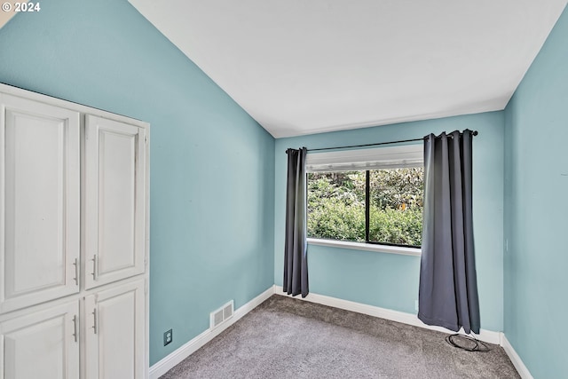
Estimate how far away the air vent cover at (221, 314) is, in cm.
251.4
